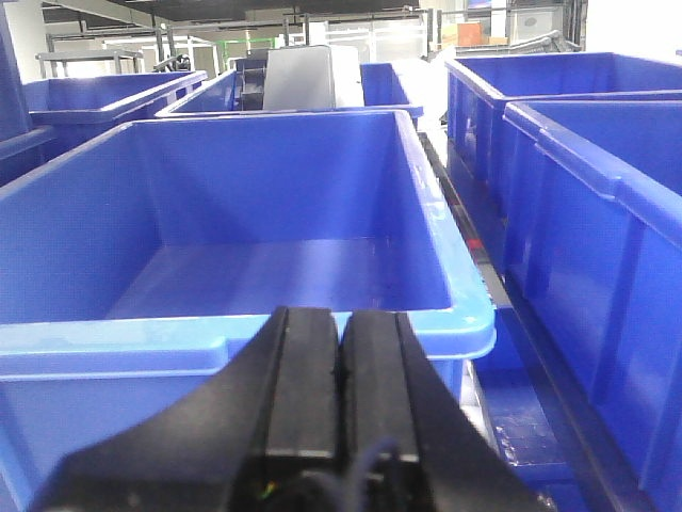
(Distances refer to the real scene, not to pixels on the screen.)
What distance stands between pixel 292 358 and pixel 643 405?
0.29 meters

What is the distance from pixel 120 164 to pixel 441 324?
19.33 inches

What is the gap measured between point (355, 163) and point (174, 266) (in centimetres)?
25.5

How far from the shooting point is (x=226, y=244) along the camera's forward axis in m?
0.69

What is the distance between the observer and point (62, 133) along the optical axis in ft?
2.78

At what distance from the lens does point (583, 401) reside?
38.6 cm

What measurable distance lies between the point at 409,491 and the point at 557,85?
4.310ft

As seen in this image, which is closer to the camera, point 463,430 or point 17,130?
point 463,430

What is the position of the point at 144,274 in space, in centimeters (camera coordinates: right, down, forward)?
(-21.7, 5.0, 62.0)

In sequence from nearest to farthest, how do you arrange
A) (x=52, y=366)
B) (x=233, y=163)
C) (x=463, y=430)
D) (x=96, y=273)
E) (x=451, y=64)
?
1. (x=463, y=430)
2. (x=52, y=366)
3. (x=96, y=273)
4. (x=233, y=163)
5. (x=451, y=64)

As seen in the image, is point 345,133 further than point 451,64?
No

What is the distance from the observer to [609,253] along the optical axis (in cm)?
34.5

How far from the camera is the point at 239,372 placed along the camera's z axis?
0.288 feet

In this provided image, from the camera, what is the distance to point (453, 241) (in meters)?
0.28

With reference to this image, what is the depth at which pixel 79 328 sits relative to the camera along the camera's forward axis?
0.716 feet

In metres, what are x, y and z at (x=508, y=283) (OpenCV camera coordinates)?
(0.198, 0.056, 0.582)

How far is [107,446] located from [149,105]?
1.06 m

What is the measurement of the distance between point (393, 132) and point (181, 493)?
604 mm

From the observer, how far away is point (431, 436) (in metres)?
0.08

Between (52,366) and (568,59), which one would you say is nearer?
(52,366)

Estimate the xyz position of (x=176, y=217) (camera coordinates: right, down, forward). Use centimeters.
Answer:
(-19.8, -2.0, 68.2)

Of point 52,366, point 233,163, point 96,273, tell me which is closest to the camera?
point 52,366

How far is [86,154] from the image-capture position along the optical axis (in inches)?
20.89
